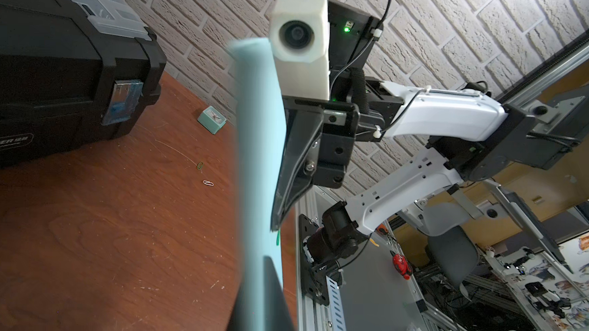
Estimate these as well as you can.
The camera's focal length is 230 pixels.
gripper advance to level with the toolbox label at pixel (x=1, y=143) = 153 mm.
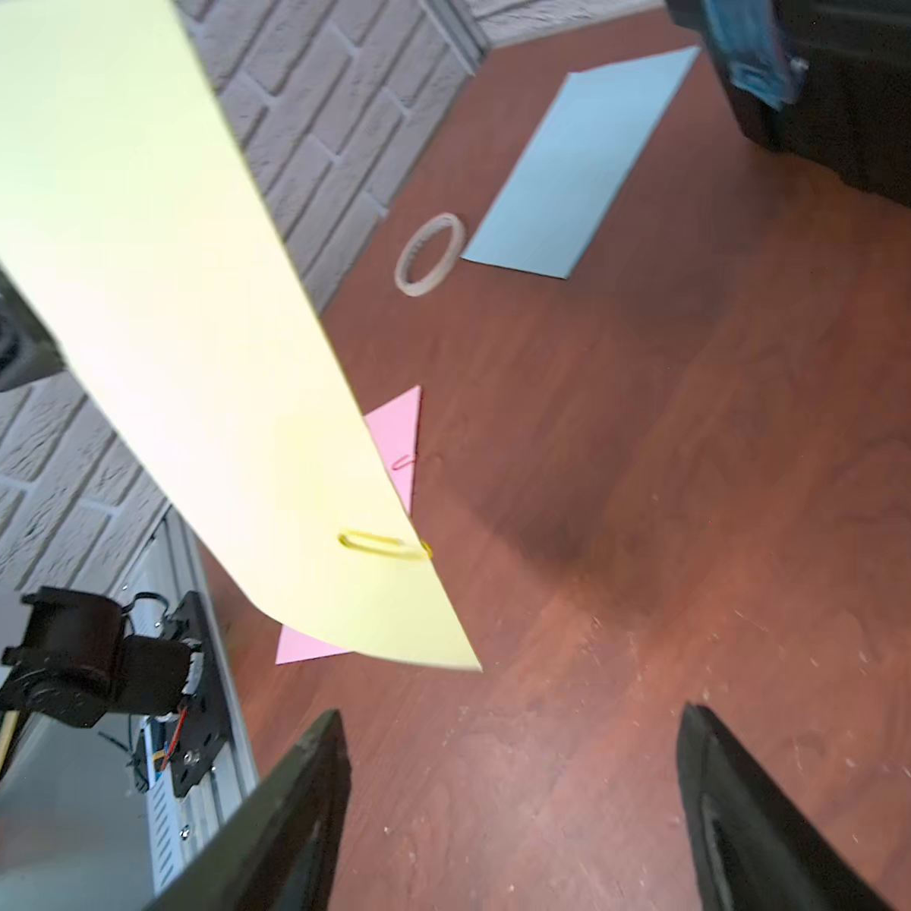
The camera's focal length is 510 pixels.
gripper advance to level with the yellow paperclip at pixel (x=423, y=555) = 54 mm.
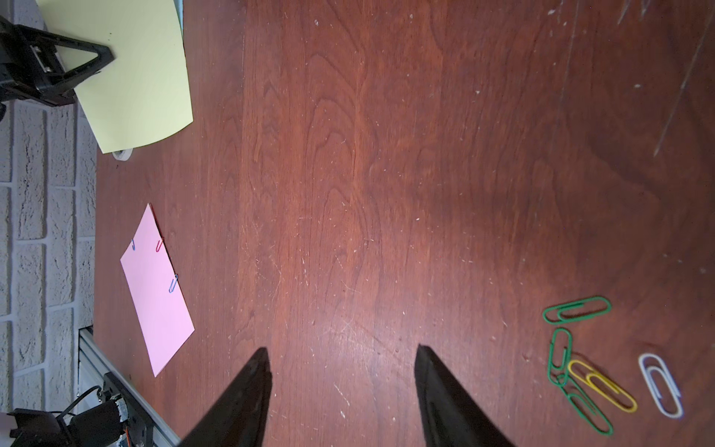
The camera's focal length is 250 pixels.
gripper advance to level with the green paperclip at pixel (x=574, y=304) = 36 mm.
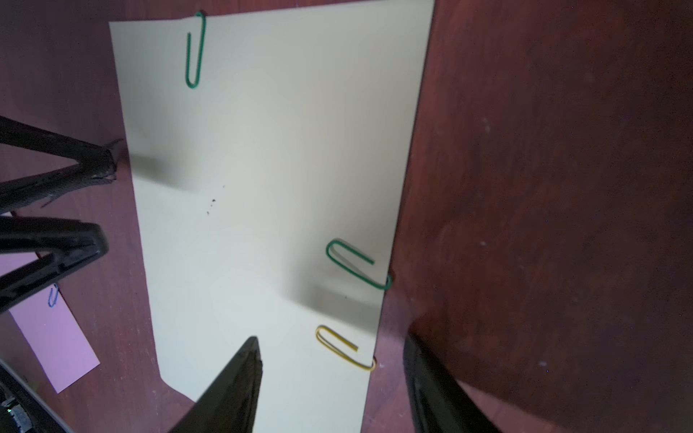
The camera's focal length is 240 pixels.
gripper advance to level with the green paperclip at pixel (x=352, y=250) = 18 mm.
